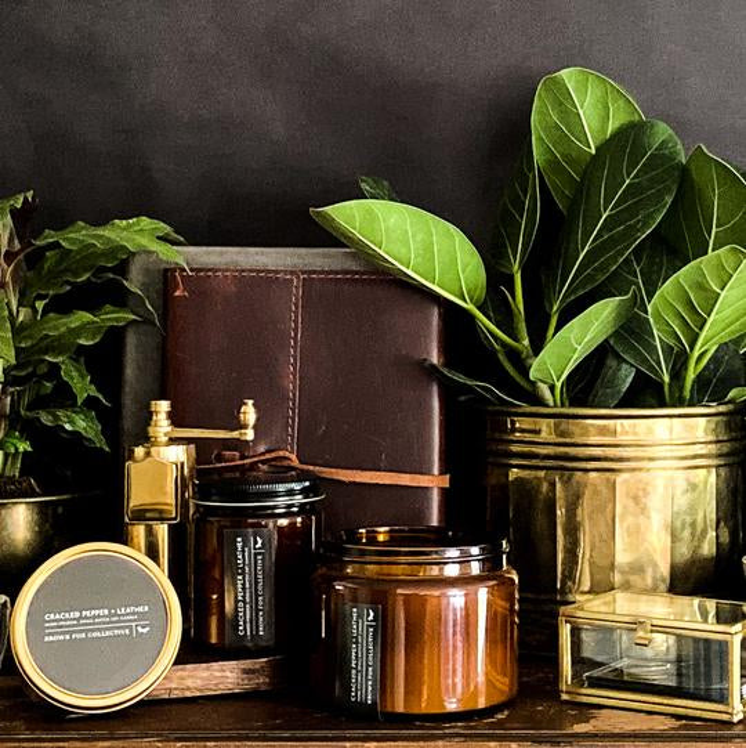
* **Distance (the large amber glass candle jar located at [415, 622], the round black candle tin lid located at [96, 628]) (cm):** 15.9
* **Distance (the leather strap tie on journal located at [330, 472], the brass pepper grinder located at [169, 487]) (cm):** 10.8
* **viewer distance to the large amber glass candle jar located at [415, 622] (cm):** 93.4
